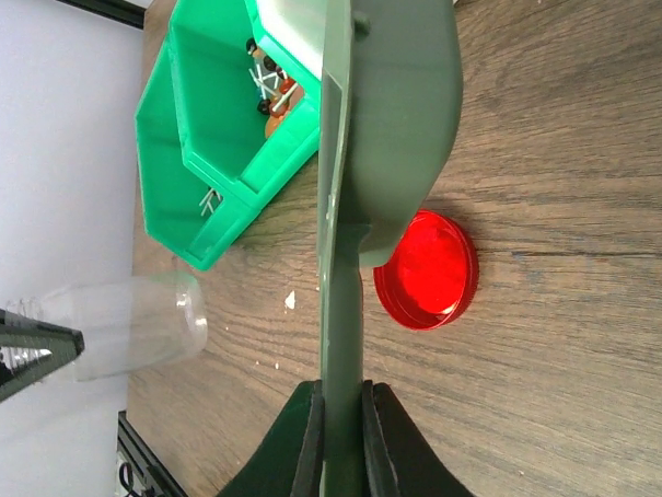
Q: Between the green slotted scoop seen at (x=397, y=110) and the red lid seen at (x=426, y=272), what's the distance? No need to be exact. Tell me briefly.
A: 17 centimetres
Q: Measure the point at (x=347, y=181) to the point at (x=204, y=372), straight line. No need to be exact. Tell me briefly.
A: Around 45 centimetres, point to point.
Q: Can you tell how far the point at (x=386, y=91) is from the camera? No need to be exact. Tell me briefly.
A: Estimated at 7 centimetres.
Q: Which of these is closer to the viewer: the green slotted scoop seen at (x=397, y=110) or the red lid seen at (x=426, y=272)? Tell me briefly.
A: It's the green slotted scoop.
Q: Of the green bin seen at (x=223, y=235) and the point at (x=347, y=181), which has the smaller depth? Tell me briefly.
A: It looks like the point at (x=347, y=181) is nearer.
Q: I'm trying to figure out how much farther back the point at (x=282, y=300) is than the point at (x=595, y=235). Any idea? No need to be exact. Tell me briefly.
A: 18 centimetres more distance.
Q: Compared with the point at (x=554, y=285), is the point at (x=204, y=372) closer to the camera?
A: No
